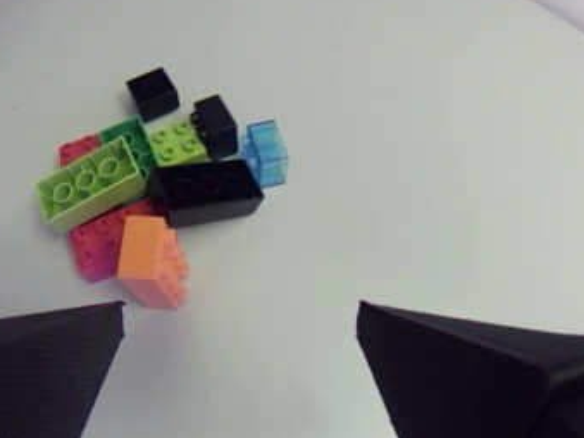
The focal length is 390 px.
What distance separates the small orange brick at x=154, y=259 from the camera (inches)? 6.9 inches
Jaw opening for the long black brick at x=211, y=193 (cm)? 3.5 centimetres
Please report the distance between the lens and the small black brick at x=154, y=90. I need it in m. 0.275 metres
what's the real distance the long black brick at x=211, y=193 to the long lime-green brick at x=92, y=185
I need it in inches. 2.8 inches
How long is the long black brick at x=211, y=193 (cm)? 6.2 centimetres
